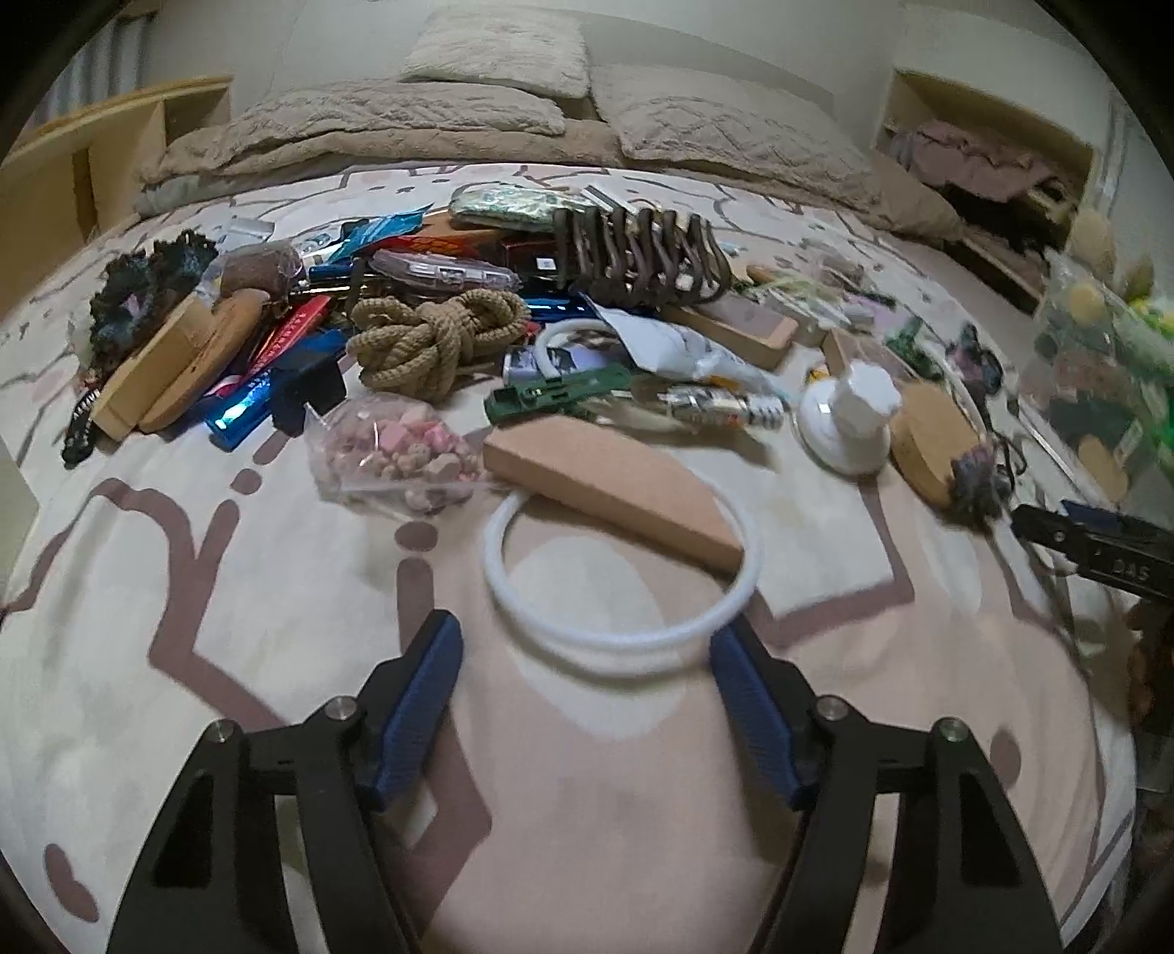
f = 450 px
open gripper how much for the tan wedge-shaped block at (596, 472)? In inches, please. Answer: 1.1 in
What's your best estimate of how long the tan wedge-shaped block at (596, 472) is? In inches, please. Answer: 3.2 in
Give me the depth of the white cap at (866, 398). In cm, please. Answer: 15.6 cm
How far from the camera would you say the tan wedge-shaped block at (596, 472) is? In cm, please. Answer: 13.9 cm
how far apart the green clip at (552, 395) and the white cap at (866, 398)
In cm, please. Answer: 12.8 cm
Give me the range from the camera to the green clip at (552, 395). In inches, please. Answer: 5.8 in
